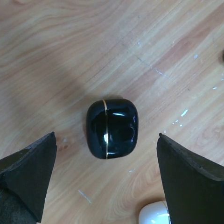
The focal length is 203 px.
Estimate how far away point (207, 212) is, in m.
0.08
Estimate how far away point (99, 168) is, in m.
0.20
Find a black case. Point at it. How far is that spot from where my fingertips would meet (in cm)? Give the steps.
Where the fingertips would meet: at (106, 137), depth ≈ 14.9 cm
Black case: at (112, 128), depth ≈ 16.0 cm
Ahead = object depth - fingertip depth = 16.0 - 14.9 = 1.1 cm
Right of the fingertips ≈ 0.4 cm
Down from the fingertips ≈ -0.6 cm
Distance = √(ahead² + right² + down²) = √(1.1² + 0.4² + (-0.6)²) = 1.3 cm
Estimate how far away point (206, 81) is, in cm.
19.3
